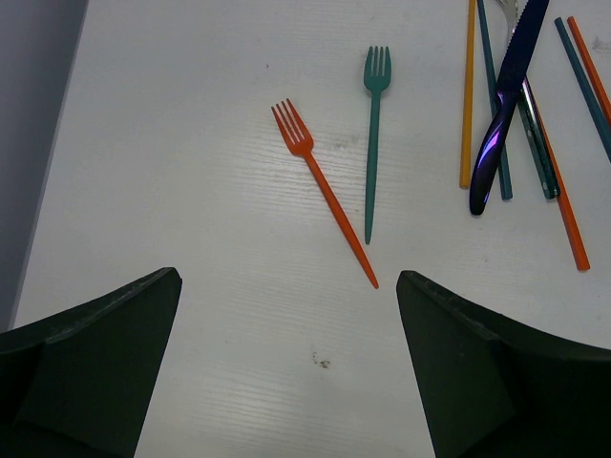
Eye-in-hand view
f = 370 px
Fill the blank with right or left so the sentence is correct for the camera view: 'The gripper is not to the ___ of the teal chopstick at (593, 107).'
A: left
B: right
B
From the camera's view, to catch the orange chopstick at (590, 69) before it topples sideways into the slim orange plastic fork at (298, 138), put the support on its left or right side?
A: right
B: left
B
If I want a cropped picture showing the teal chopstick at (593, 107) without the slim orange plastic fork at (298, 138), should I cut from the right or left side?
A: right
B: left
B
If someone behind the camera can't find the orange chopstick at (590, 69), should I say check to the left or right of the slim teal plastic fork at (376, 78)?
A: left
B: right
B
